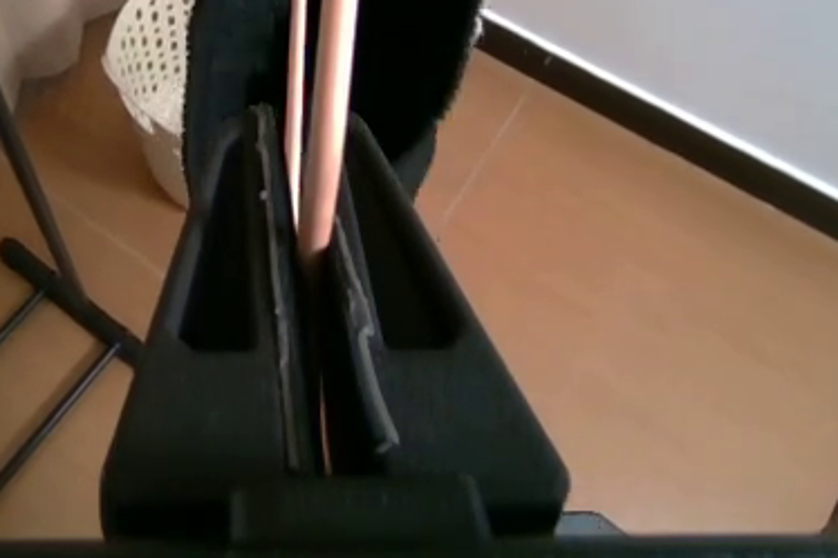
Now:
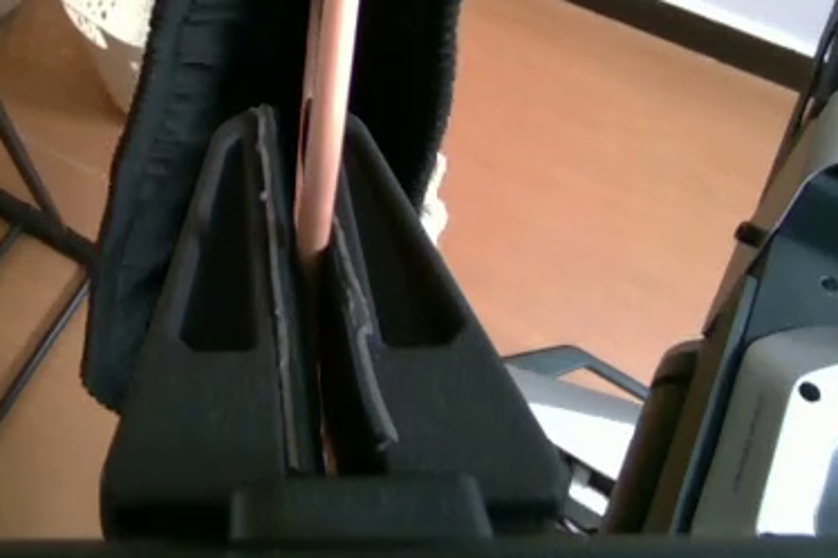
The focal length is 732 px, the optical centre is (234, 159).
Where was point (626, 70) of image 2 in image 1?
[676, 204]
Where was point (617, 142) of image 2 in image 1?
[660, 279]
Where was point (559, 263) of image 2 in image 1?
[587, 402]
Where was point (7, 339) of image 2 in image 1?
[15, 406]
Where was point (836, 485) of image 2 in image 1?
out of view
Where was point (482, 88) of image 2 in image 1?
[525, 205]
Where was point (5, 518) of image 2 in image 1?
out of view
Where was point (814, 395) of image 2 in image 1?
out of view
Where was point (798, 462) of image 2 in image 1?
out of view
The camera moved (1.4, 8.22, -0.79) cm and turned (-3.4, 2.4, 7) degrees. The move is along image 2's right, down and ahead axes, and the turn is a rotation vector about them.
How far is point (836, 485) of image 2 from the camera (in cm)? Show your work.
Match in image 1: out of view, so can't triangulate
Estimated depth: about 27.0 cm
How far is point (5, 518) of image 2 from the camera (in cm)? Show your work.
Match in image 1: out of view, so can't triangulate
Estimated depth: about 108.6 cm
